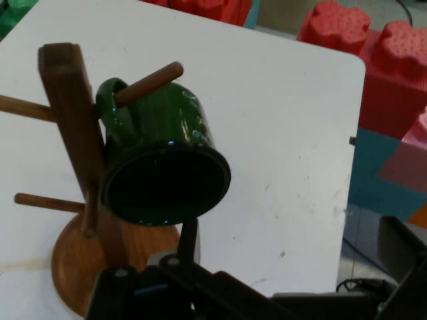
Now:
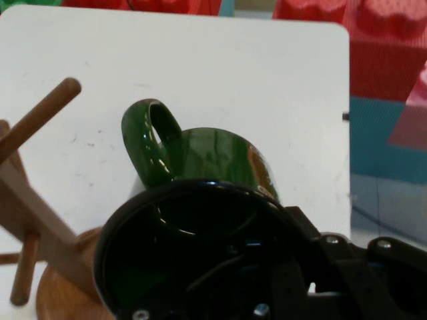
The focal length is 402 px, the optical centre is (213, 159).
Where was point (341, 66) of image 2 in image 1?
[354, 95]
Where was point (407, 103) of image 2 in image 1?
[403, 141]
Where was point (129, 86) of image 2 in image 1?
hidden
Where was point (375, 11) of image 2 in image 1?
[390, 50]
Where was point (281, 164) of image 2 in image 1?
[289, 172]
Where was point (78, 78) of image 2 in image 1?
[113, 61]
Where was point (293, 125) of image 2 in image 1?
[305, 139]
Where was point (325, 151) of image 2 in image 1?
[329, 168]
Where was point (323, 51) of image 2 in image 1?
[340, 79]
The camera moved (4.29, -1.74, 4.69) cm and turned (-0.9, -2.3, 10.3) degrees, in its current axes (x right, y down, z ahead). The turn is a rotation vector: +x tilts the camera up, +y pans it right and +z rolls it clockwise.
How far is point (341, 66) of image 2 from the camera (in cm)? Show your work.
In image 1: (354, 95)
Lens distortion: small
Corrected for the turn = (354, 95) rotated by (0.9, 2.3, -10.3) degrees = (358, 61)
Shift in x = 358 - 341 = 17 px
Pixels from centre = 358 - 213 = 145 px
Depth = (focal length * move right - pixels from centre * move ahead) / shift = (402 * 4.29 - 145 * 4.69) / 17 = (1724.58 - 680.05) / 17 = 1044.53 / 17 = 61.4 cm
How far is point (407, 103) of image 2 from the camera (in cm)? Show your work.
In image 1: (403, 141)
Lens distortion: small
Corrected for the turn = (403, 141) rotated by (0.9, 2.3, -10.3) degrees = (416, 98)
Shift in x = 416 - 407 = 9 px, too small to triangulate
Depth ≈ 89.4 cm
